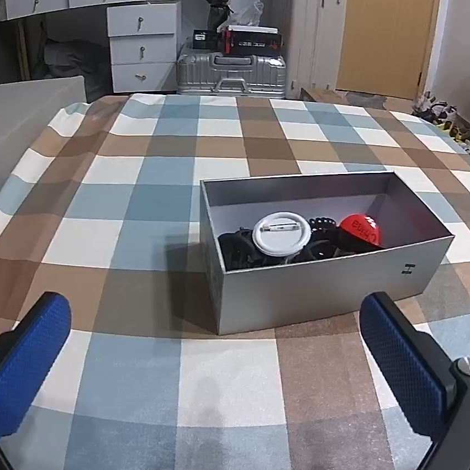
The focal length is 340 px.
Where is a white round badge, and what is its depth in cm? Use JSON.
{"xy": [281, 232], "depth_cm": 24.4}
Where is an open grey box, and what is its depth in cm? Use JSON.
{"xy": [325, 293], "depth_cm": 20.9}
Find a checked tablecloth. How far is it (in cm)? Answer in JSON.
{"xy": [159, 177], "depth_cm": 37.9}
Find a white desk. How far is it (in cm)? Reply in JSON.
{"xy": [115, 6], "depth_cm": 138.6}
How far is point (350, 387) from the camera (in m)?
0.183
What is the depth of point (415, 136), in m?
0.520
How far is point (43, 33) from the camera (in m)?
1.733
